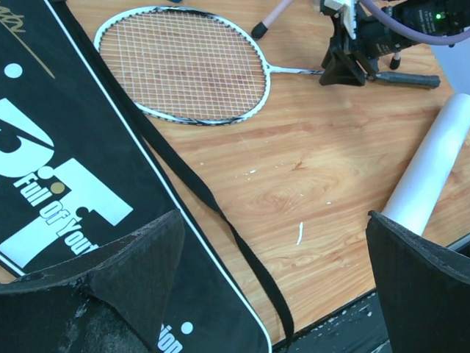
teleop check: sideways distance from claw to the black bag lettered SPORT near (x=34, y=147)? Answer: Taken left-right from the claw, the black bag lettered SPORT near (x=34, y=147) is located 9.6 inches left.
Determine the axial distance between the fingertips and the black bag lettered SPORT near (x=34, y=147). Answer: The forward distance from the fingertips along the gripper's axis to the black bag lettered SPORT near (x=34, y=147) is 5.6 inches.
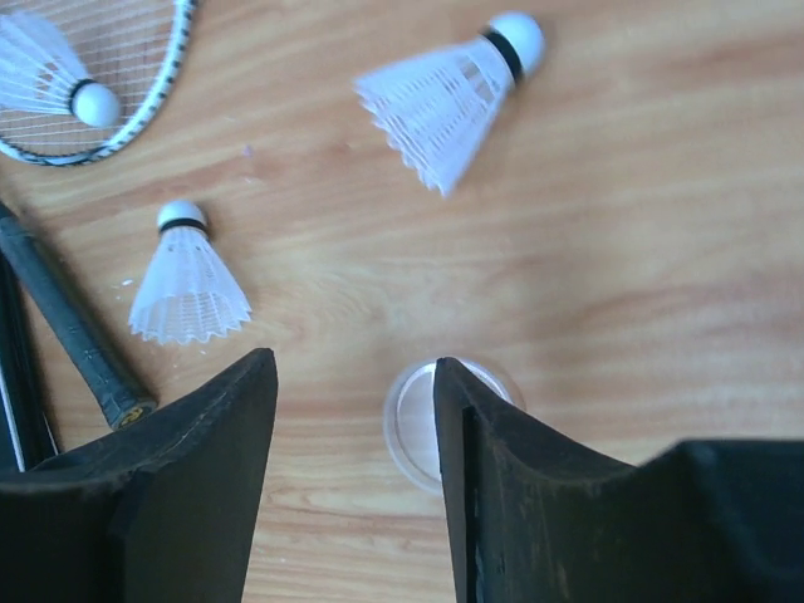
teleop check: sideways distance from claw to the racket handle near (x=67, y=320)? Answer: Taken left-right from the claw, the racket handle near (x=67, y=320) is located 7.6 inches left.
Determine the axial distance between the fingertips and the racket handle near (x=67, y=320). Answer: The forward distance from the fingertips along the gripper's axis to the racket handle near (x=67, y=320) is 5.1 inches.
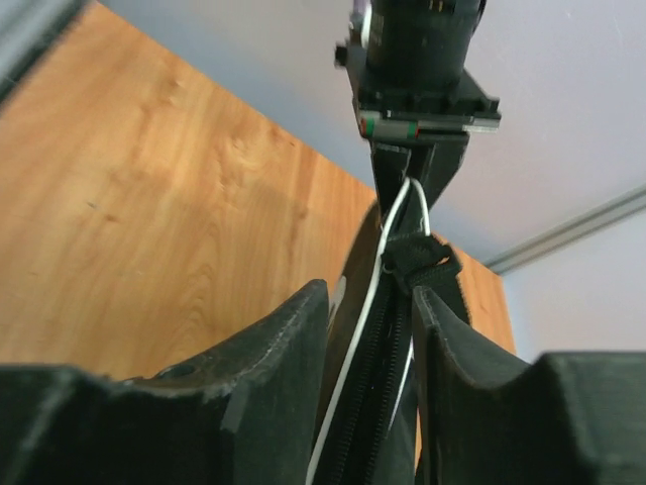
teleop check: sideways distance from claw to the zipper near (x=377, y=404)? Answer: Taken left-right from the claw, the zipper near (x=377, y=404) is located 0.1 inches right.
